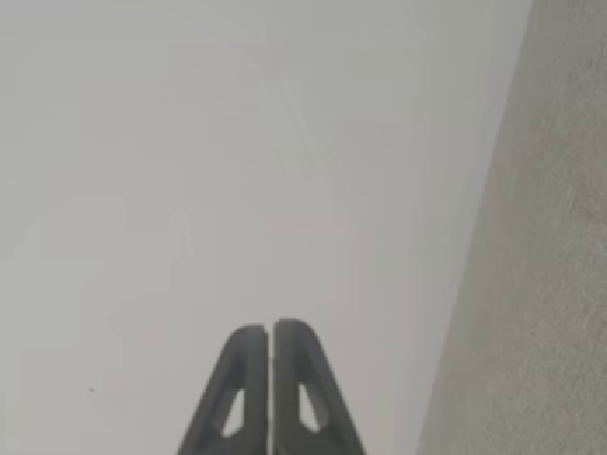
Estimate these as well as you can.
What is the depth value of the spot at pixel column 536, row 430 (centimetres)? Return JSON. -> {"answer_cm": 31.2}
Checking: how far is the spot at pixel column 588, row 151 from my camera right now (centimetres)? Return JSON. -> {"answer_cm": 28.1}
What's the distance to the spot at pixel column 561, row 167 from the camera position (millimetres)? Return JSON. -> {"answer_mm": 304}
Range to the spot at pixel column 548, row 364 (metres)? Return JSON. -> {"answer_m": 0.303}
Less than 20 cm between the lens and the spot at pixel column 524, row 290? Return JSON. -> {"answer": false}
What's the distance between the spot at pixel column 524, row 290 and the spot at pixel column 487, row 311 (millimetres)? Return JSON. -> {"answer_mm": 55}
